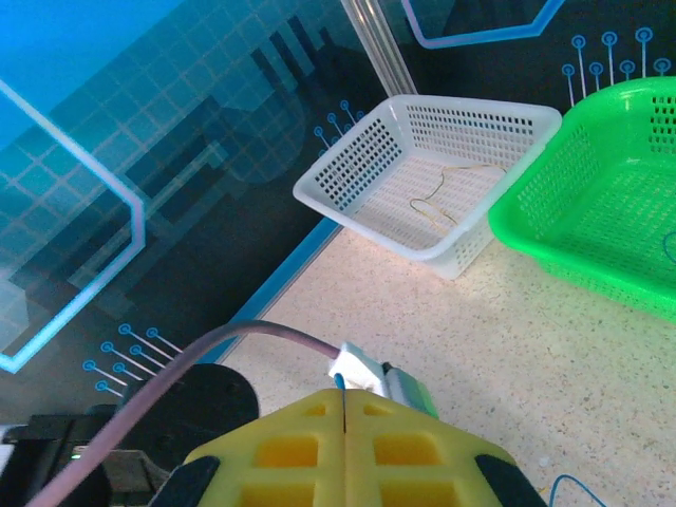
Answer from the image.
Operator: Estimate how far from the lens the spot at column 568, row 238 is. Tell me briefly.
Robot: 19.3 in or so.
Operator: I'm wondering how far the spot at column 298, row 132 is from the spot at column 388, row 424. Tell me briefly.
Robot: 27.6 in or so.
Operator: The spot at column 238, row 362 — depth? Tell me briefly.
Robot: Roughly 25.7 in from the viewpoint.
